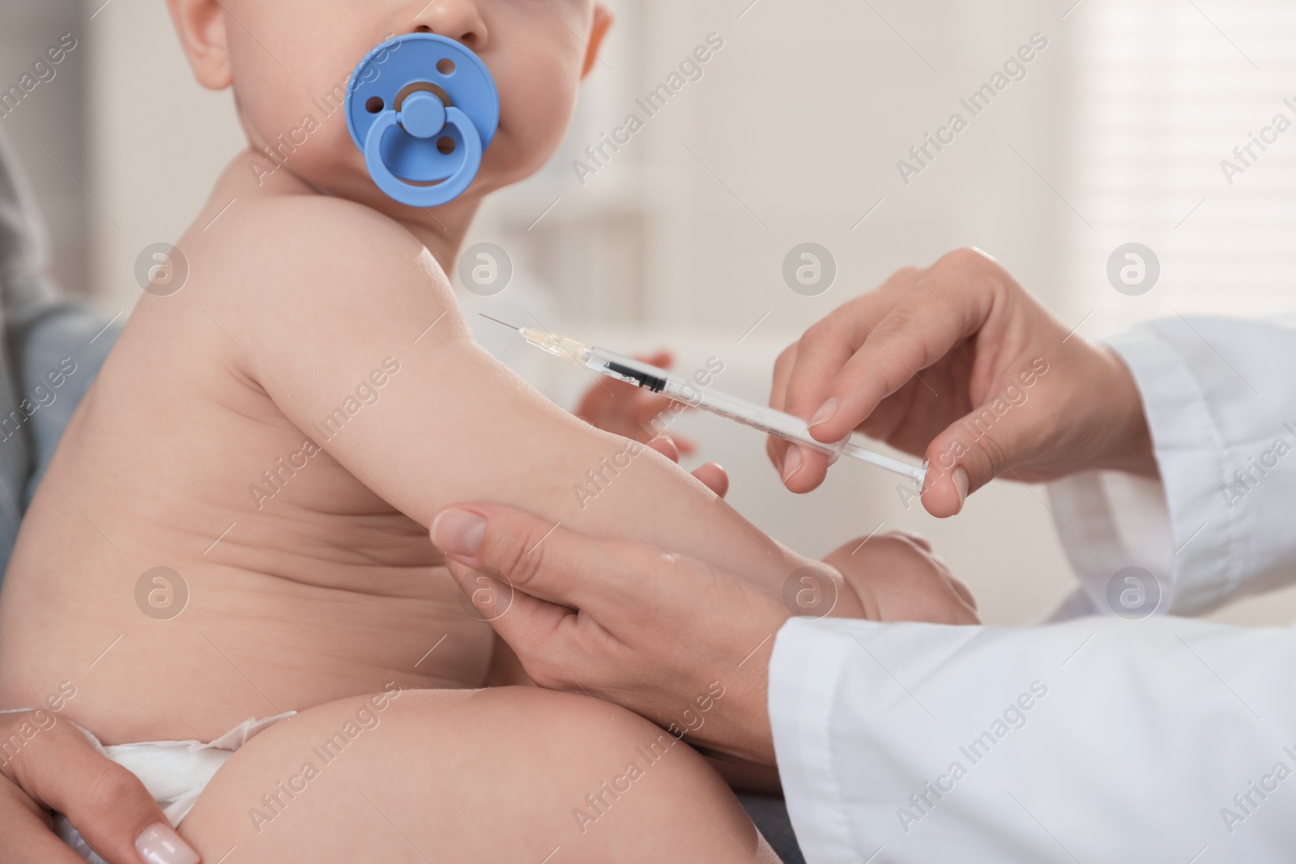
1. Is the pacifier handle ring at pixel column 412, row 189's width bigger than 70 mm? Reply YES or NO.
NO
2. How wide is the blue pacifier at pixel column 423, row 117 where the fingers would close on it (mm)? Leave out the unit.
42
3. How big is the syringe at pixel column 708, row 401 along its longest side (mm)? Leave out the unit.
134
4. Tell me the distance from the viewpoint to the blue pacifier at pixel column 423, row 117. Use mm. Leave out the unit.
413
